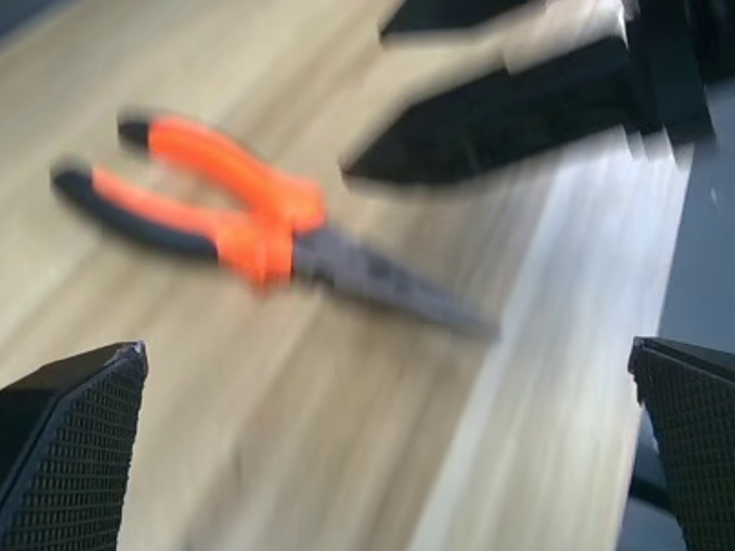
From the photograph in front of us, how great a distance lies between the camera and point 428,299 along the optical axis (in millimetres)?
231

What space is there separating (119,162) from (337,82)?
10.4 centimetres

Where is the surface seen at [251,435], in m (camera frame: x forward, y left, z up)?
(0.204, 0.033, -0.046)

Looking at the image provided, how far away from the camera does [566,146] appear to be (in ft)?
0.548

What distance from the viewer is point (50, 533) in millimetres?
68

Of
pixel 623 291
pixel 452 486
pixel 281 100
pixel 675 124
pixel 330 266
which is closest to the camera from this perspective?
pixel 675 124

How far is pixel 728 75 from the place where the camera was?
163 mm

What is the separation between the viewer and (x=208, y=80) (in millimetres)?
304

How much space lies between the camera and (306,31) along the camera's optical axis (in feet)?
1.113

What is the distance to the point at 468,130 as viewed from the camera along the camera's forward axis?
16.8 cm

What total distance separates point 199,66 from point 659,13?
20.7 cm

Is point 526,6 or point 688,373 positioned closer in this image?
point 688,373

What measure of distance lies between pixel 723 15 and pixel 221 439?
16.1 cm

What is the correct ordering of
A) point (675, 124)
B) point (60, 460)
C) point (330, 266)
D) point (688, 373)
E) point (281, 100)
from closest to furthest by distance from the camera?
point (60, 460)
point (688, 373)
point (675, 124)
point (330, 266)
point (281, 100)

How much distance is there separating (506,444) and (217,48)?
21.4 centimetres

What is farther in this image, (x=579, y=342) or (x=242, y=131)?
(x=242, y=131)

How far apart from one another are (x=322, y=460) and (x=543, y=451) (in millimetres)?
67

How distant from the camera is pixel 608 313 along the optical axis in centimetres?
25.7

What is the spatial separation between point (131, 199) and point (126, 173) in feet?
0.101

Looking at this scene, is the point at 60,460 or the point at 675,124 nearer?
the point at 60,460

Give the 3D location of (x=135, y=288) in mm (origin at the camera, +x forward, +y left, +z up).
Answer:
(231, 76, -4)

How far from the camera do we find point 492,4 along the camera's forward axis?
227 mm

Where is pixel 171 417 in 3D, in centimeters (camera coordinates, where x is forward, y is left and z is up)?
(20.4, 5.7, -4.1)
